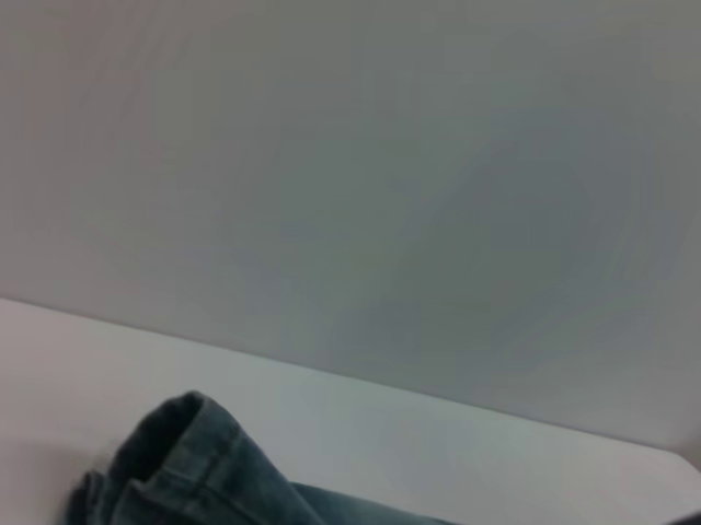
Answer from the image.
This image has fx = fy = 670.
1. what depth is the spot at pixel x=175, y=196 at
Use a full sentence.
The estimated depth of the spot at pixel x=175, y=196 from the camera is 32.4 centimeters.
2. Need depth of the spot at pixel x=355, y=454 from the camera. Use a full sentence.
In this image, the depth of the spot at pixel x=355, y=454 is roughly 37.4 centimeters.
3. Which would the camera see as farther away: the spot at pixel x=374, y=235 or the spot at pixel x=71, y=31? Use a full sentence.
Depth comparison of the spot at pixel x=374, y=235 and the spot at pixel x=71, y=31: the farther is the spot at pixel x=374, y=235.
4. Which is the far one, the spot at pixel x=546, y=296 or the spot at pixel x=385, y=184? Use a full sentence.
In this photo, of the spot at pixel x=546, y=296 and the spot at pixel x=385, y=184, the more distant one is the spot at pixel x=546, y=296.
